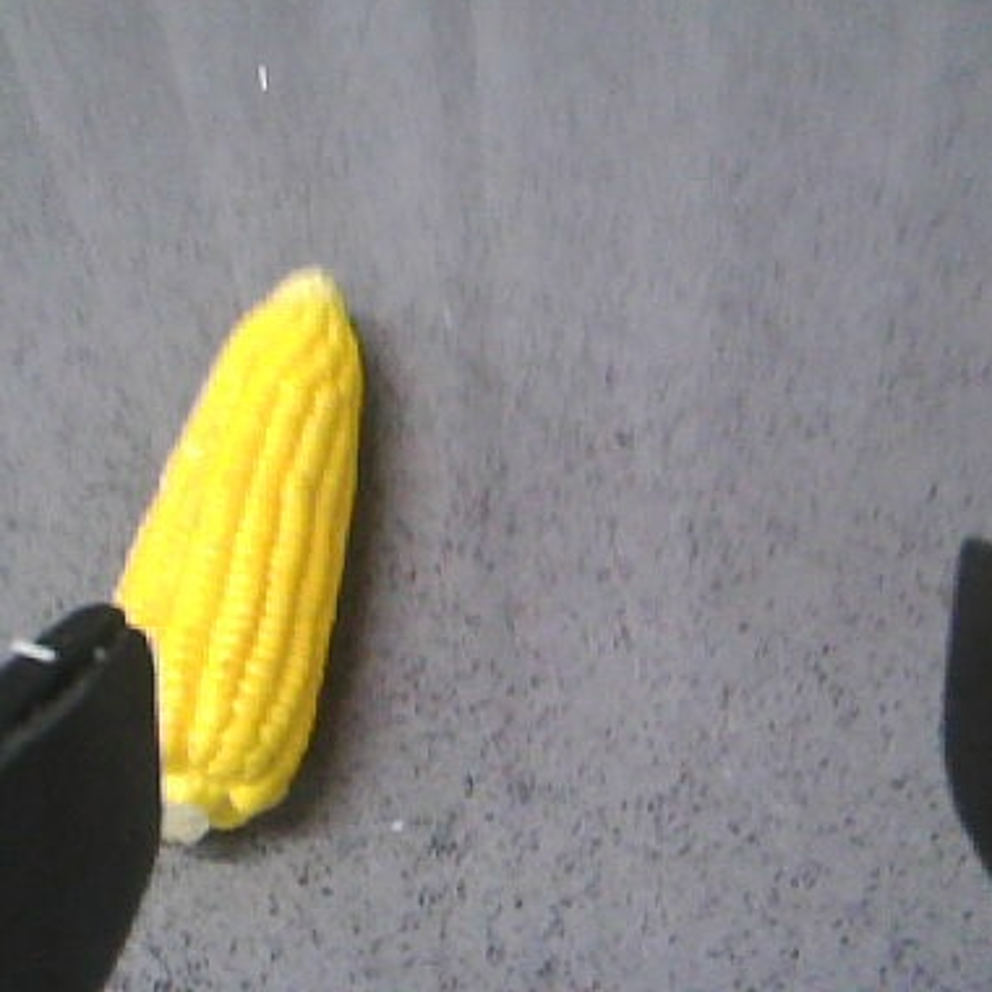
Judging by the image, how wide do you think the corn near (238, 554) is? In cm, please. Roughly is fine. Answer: approx. 5 cm
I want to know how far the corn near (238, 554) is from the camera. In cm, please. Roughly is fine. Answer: approx. 30 cm
